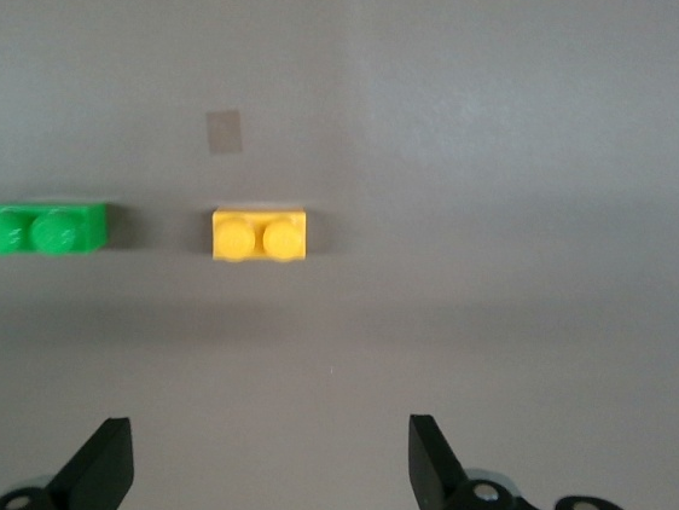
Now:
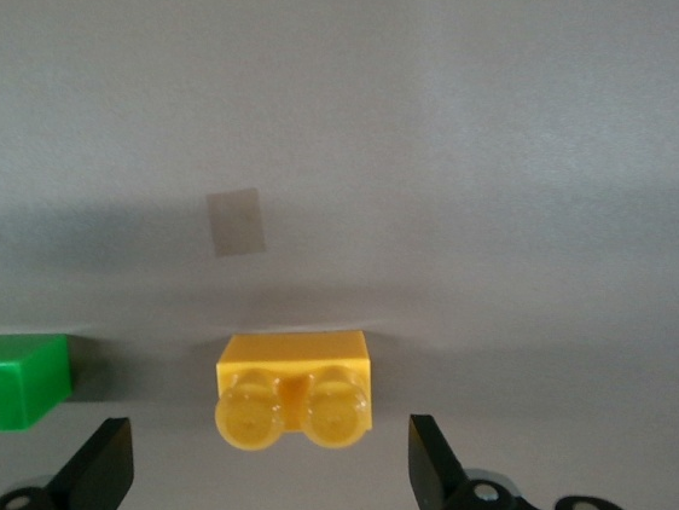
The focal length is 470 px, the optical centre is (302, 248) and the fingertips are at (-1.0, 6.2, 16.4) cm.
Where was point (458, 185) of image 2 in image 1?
[366, 116]
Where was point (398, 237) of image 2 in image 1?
[327, 149]
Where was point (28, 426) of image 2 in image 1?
[88, 250]
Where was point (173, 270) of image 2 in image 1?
[181, 161]
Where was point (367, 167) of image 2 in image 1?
[310, 101]
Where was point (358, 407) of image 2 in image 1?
[297, 237]
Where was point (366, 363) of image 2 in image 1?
[303, 217]
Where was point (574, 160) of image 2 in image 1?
[437, 106]
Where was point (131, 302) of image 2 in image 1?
[151, 182]
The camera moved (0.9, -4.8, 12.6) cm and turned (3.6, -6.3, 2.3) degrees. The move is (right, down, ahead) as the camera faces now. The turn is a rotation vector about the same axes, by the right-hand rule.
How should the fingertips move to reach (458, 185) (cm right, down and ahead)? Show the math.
Same point in image 1: (366, 116)
Lens distortion: small
Corrected for the turn = (366, 116) rotated by (-3.6, 6.3, -2.3) degrees = (413, 142)
Parallax in x = 413 − 458 = -45 px
Pixels from centre = 413 − 302 = 111 px
Depth = (focal length × move right − pixels from centre × move ahead) ÷ parallax = (470 × 0.9 − 111 × 12.6) ÷ (-45) = (423 − 1398.6) ÷ (-45) = -975.6 ÷ (-45) = 21.7 cm
Right of the camera = (x − centre x) × depth ÷ focal length = (458 − 302) × 21.7 ÷ 470 = 7.2 cm
Down from the camera = (y − centre y) × depth ÷ focal length = (185 − 248) × 21.7 ÷ 470 = -2.9 cm
Offset = (right, down, depth) − fingertips = (7.2, -2.9, 21.7) − (-1.0, 6.2, 16.4) = (8.2, -9.1, 5.3) cm
Between the fingers? no
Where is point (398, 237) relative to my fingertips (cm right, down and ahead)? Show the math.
Same point in image 1: (327, 149)
Lens distortion: small
Corrected for the turn = (327, 149) rotated by (-3.6, 6.3, -2.3) degrees = (375, 177)
Parallax in y = 177 − 237 = -60 px
Pixels from centre = 177 − 248 = -71 px
Depth = (focal length × move down − pixels from centre × move ahead) ÷ parallax = (470 × (-4.8) − (-71) × 12.6) ÷ (-60) = (-2256 − (-894.6)) ÷ (-60) = -1361.4 ÷ (-60) = 22.7 cm
Right of the camera = (x − centre x) × depth ÷ focal length = (398 − 302) × 22.7 ÷ 470 = 4.6 cm
Down from the camera = (y − centre y) × depth ÷ focal length = (237 − 248) × 22.7 ÷ 470 = -0.5 cm
Offset = (right, down, depth) − fingertips = (4.6, -0.5, 22.7) − (-1.0, 6.2, 16.4) = (5.6, -6.7, 6.3) cm
Between the fingers? no
